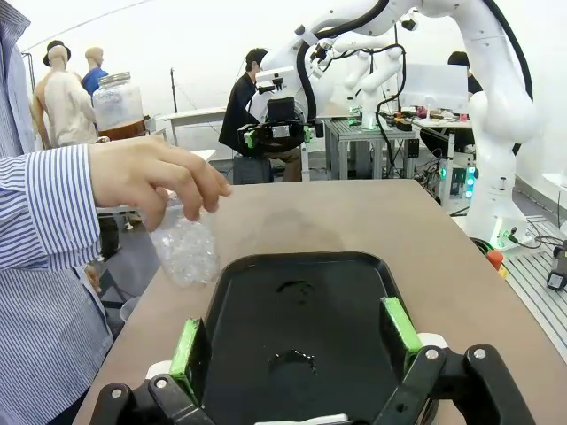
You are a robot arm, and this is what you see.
(1) Along the viewing direction, how far away is the point at (180, 25)?
Solution: 10.4 ft
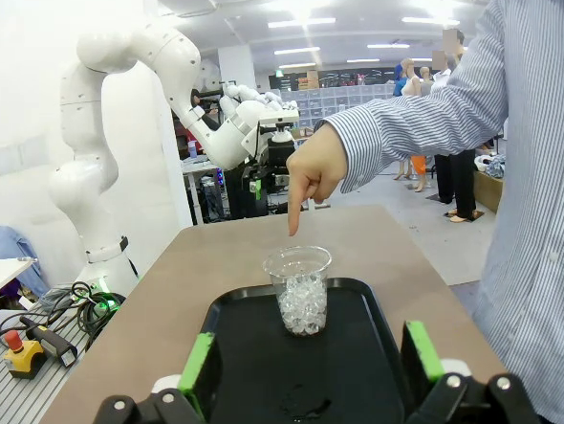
(2) Along the viewing direction, how far away is the point at (458, 194)?
Solution: 9.9 ft
